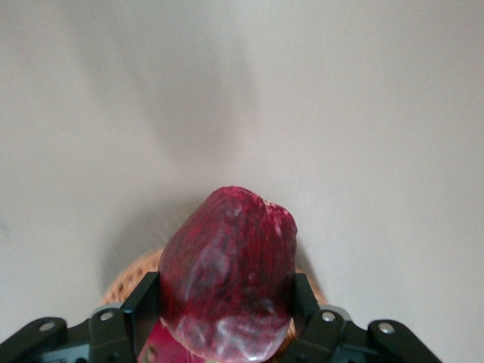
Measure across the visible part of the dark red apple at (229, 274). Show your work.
Physical span ≈ 6.7 cm
Endpoints: (159, 269), (293, 279)
Span in the image = sqrt((293 - 159)^2 + (279 - 269)^2) = 134 px
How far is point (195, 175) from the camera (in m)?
0.305
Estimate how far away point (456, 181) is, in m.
0.305
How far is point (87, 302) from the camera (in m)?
0.349
